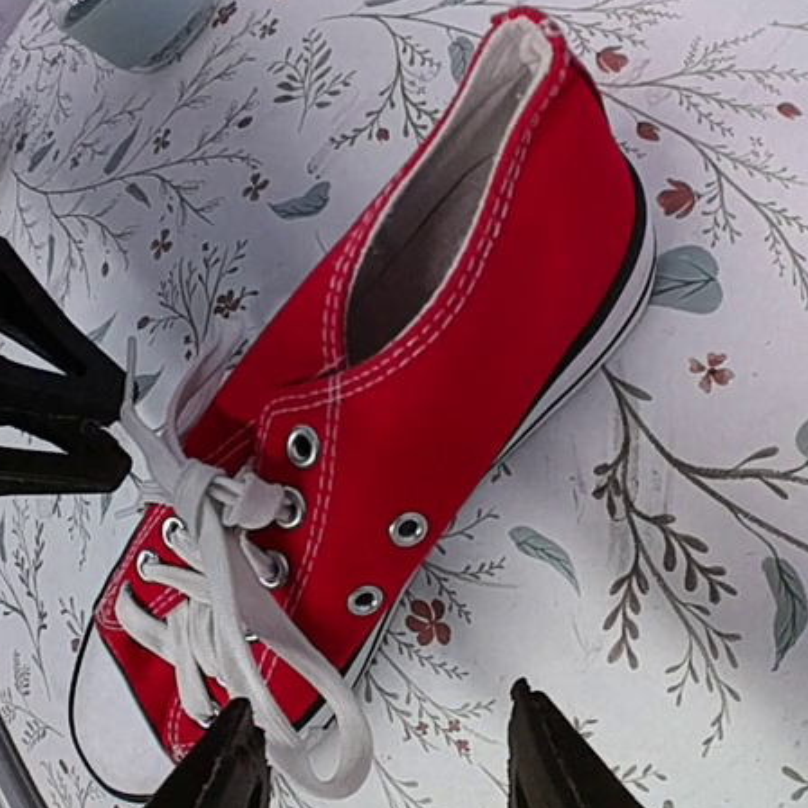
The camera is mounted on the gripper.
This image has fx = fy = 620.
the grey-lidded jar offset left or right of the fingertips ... left 12.0 cm
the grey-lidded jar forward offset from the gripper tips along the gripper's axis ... 24.4 cm
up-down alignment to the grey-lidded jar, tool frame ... up 15.4 cm
